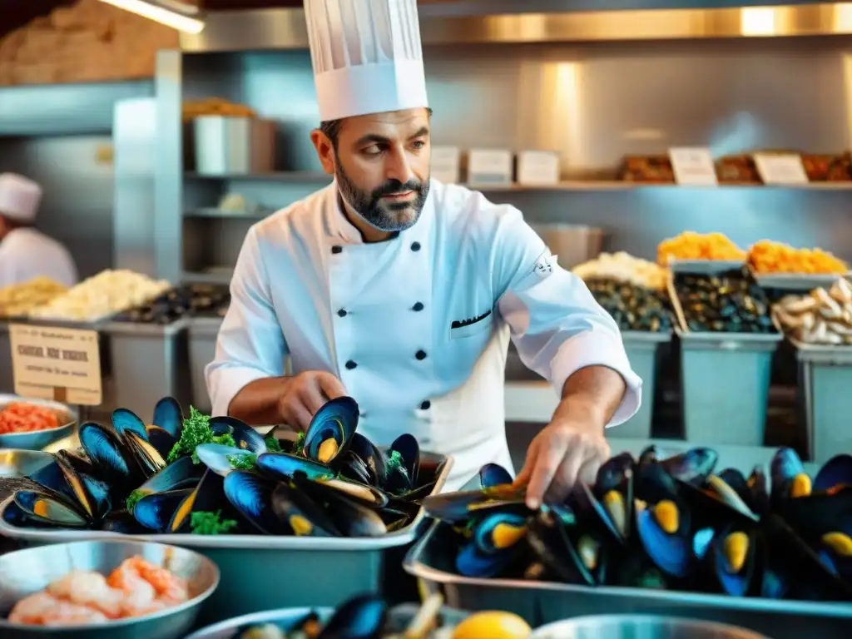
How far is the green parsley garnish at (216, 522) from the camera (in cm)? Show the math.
Opposite edges: (189, 524), (237, 522)
Physical size: about 6.5 cm
Size in pixels = sqrt((237 - 189)^2 + (524 - 522)^2) = 48 px
Focal length: about 920 px
Distance = focal length * physical size / size in pixels = 920 * 6.5 / 48 = 124.6 cm
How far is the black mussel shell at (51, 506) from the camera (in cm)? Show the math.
Opposite edges: (13, 497), (88, 525)
Physical size: about 11.5 cm
Size in pixels = sqrt((88 - 13)^2 + (525 - 497)^2) = 80 px
Distance = focal length * physical size / size in pixels = 920 * 11.5 / 80 = 132.2 cm
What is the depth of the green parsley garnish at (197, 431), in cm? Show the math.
Opposite edges: (197, 409), (167, 463)
Physical size: about 9.6 cm
Size in pixels = sqrt((197 - 167)^2 + (463 - 409)^2) = 62 px
Distance = focal length * physical size / size in pixels = 920 * 9.6 / 62 = 142.5 cm
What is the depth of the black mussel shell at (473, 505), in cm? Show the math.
Opposite edges: (425, 511), (525, 496)
Physical size: about 13.2 cm
Size in pixels = sqrt((525 - 425)^2 + (511 - 496)^2) = 101 px
Distance = focal length * physical size / size in pixels = 920 * 13.2 / 101 = 120.2 cm
